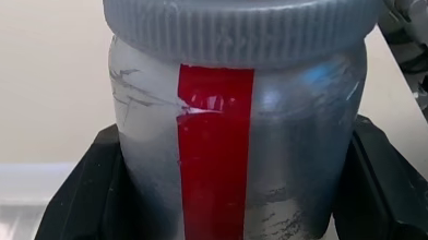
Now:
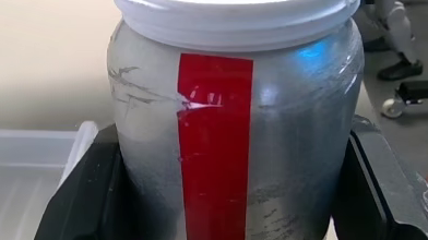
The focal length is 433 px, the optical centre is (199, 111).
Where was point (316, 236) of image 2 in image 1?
on the gripper
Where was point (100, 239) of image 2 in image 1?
on the gripper
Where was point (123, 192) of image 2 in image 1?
on the gripper
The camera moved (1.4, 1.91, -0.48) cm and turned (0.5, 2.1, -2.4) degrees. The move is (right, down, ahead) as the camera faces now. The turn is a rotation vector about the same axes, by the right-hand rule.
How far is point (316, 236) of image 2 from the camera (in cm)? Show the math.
In image 1: it moves with the camera, so can't triangulate
Estimated depth ~ 10.6 cm
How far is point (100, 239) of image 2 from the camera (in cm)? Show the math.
In image 1: it moves with the camera, so can't triangulate
Estimated depth ~ 8.8 cm
